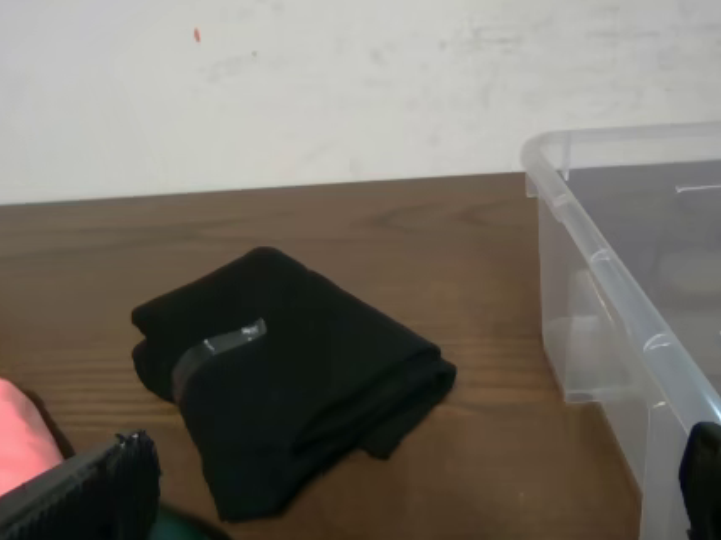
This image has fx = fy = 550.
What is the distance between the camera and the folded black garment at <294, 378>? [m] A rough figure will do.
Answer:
Around 0.29 m
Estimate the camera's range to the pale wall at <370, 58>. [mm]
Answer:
Around 544 mm
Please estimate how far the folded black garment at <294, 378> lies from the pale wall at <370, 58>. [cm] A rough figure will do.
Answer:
Around 37 cm
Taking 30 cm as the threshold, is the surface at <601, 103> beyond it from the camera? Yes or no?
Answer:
Yes
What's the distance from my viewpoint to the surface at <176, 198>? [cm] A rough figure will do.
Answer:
Around 63 cm
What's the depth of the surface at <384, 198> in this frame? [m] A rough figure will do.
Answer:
Around 0.58 m
